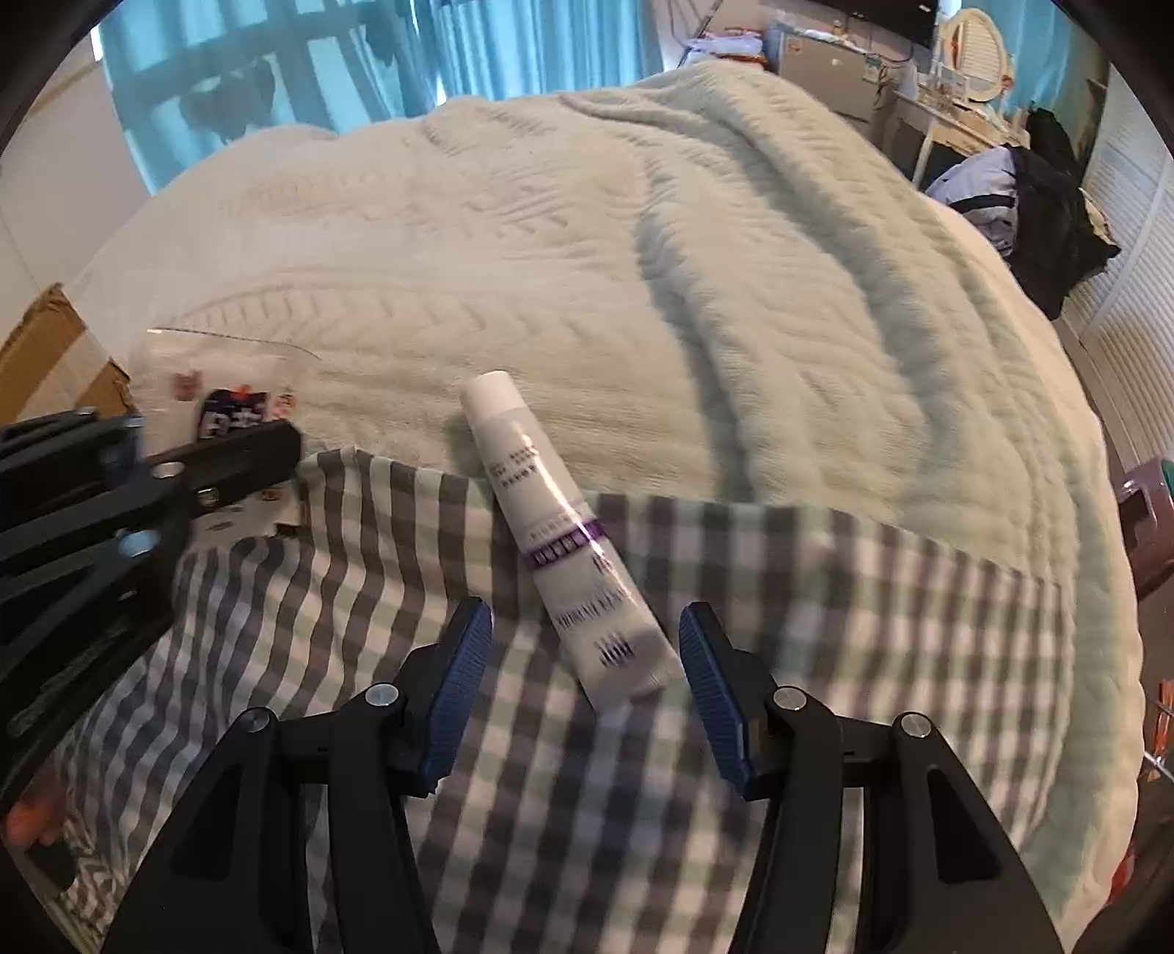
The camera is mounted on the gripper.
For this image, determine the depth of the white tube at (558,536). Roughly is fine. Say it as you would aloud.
one hundred thirty-five millimetres
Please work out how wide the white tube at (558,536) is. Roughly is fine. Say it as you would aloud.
twenty-six millimetres
